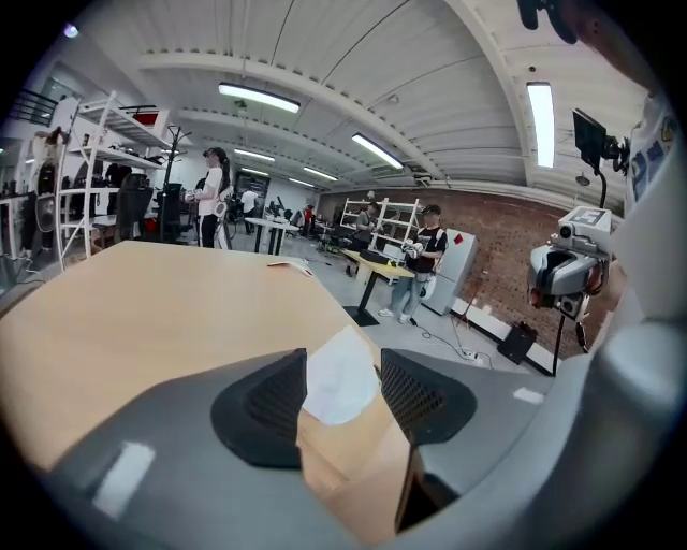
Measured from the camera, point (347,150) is 11.6 feet away.
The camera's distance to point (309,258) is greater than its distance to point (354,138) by 5.6 feet.
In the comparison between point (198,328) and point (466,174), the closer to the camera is point (198,328).
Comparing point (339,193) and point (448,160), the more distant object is point (339,193).
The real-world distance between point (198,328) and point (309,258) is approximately 12.2 feet.
